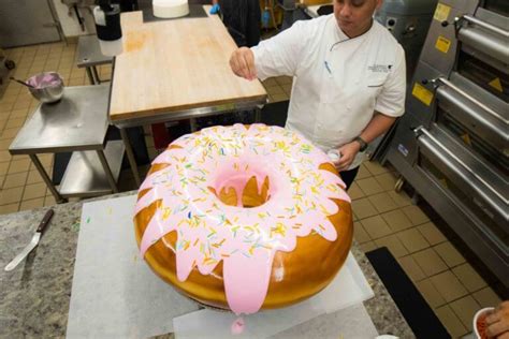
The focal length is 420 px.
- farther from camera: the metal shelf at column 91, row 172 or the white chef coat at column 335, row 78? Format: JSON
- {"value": "metal shelf"}
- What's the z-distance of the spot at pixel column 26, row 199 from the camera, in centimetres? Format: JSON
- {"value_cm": 331.9}
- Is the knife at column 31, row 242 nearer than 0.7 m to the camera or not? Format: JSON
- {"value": false}
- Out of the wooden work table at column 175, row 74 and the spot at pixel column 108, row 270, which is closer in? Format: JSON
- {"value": "spot at pixel column 108, row 270"}
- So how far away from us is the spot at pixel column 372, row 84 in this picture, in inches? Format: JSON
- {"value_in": 73.6}
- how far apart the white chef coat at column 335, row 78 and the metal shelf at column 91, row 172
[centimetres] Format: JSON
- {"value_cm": 209.5}
